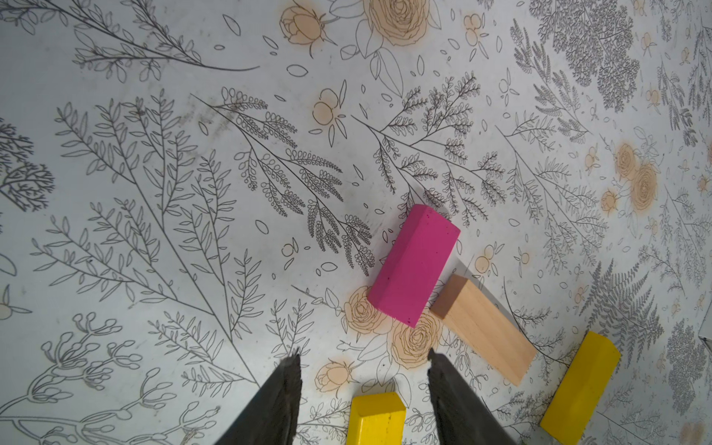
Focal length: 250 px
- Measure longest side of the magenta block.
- 6.0 cm
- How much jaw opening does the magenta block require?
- 3.2 cm
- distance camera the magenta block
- 13.9 cm
